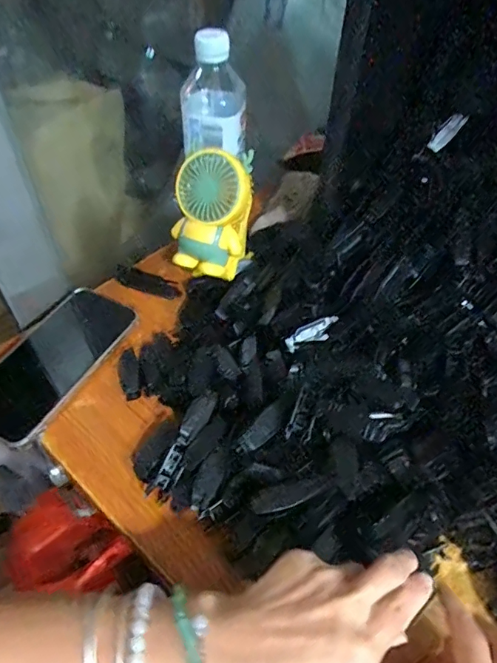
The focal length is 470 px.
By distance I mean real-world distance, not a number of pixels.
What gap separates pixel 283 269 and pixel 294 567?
10.75 inches

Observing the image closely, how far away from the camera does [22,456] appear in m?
0.886

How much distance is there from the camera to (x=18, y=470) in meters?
0.901

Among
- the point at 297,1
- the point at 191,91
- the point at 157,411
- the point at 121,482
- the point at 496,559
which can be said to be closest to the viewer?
the point at 496,559

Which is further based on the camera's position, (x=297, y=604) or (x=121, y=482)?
(x=121, y=482)

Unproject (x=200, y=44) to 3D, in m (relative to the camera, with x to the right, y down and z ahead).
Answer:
(-0.045, -0.269, 0.438)

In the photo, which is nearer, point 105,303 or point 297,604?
point 297,604

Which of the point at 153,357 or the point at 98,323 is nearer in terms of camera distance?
the point at 153,357

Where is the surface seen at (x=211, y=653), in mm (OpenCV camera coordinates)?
(-18, 162, 236)

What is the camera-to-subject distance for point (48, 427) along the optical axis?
1.296ft

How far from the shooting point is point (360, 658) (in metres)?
0.230

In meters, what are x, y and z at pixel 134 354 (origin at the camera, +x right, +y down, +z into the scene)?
(-0.108, 0.022, 0.444)

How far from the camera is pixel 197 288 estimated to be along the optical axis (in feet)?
1.617

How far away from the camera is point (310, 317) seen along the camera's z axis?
0.390 m

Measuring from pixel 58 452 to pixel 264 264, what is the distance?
264 millimetres

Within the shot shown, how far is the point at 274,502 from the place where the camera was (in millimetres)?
330

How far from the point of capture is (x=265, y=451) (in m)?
0.336

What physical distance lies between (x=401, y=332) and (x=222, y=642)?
0.252m

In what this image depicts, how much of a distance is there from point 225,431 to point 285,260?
19.0 centimetres

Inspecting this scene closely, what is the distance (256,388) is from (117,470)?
0.422 feet

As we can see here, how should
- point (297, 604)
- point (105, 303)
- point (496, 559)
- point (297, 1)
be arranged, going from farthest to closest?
point (297, 1) → point (105, 303) → point (496, 559) → point (297, 604)

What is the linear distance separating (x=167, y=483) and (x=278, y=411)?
0.102 m

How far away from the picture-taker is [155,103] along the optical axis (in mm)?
774
